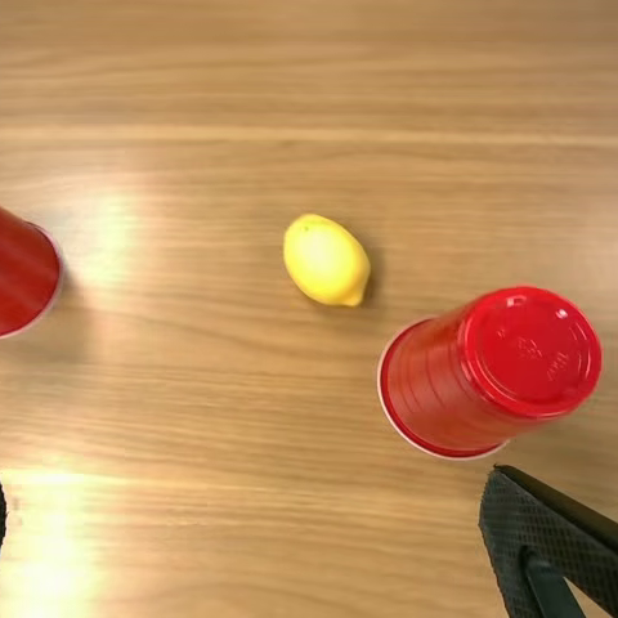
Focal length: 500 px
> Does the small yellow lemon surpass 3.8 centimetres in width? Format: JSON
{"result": true}
